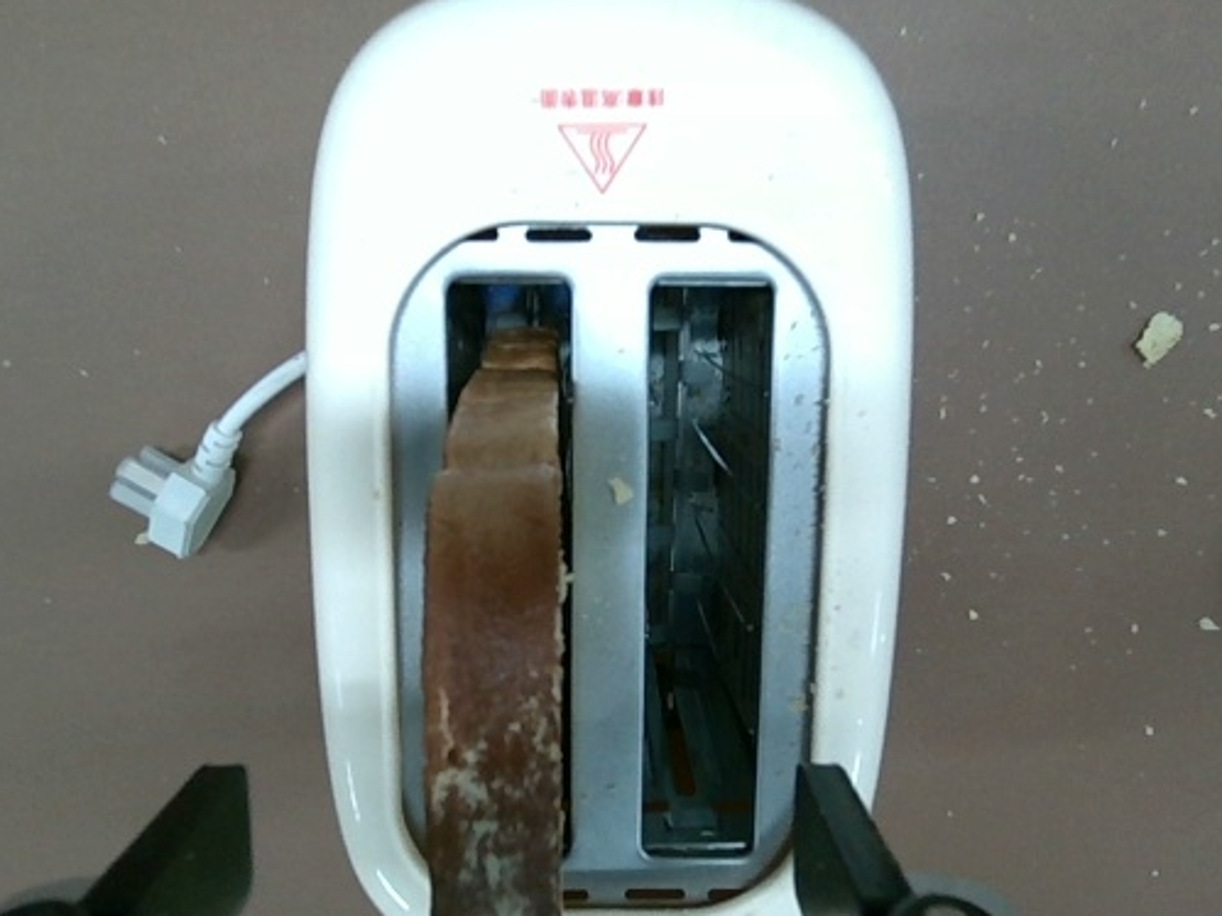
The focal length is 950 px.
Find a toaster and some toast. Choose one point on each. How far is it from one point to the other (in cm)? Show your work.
Toaster: at (611, 153), depth ≈ 18.5 cm
Toast: at (498, 667), depth ≈ 12.8 cm
Difference in the image plane ≈ 8.8 cm
Depth difference = 18.5 - 12.8 = 5.7 cm
Distance = √(difference in the image plane² + depth difference²) = √(8.8² + 5.7²) = 10.5 cm
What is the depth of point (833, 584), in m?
0.199
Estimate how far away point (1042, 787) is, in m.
0.382
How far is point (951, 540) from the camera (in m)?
0.366
